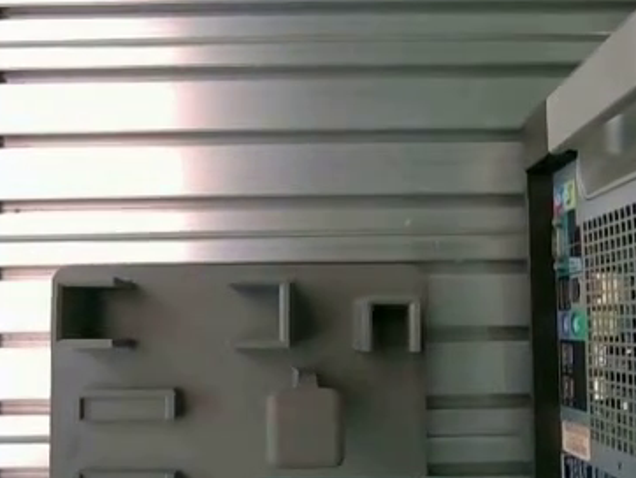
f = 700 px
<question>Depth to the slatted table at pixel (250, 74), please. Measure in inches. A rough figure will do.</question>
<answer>17</answer>
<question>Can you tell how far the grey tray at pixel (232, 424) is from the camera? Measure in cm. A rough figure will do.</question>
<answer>40</answer>
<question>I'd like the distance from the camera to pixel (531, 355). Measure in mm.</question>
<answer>392</answer>
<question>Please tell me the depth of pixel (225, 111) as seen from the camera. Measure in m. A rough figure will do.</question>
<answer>0.43</answer>
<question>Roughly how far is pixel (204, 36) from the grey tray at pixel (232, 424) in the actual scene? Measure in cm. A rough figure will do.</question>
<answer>23</answer>
